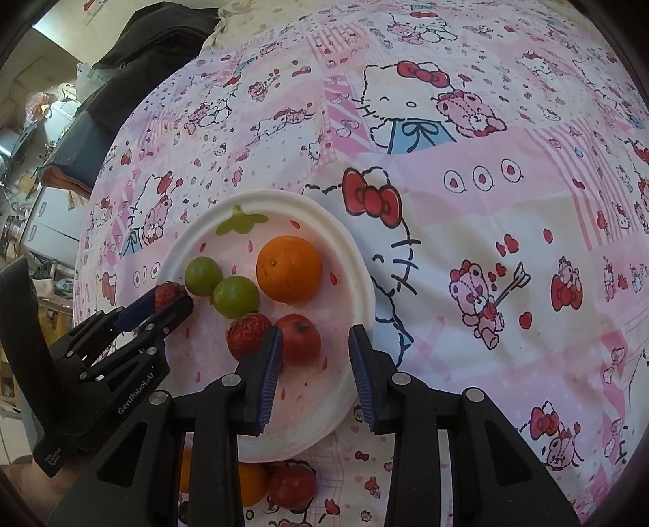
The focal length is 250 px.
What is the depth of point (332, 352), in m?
0.146
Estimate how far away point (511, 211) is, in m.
0.111
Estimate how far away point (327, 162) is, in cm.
16.3
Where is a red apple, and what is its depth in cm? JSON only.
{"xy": [300, 338], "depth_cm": 13.9}
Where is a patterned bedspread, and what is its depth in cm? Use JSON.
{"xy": [486, 202], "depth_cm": 11.9}
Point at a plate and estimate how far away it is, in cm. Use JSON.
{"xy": [348, 251], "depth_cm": 14.2}
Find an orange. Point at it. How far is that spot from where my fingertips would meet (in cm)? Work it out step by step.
Where the fingertips would meet: at (316, 338), depth ≈ 12.9 cm
Orange: at (289, 268), depth ≈ 14.4 cm
Forward = object depth - fingertip depth = 14.4 - 12.9 = 1.5 cm
Right of the fingertips ≈ -1.5 cm
Down from the fingertips ≈ -3.7 cm
Straight-line distance = √(forward² + right² + down²) = √(1.5² + (-1.5)² + (-3.7)²) = 4.3 cm
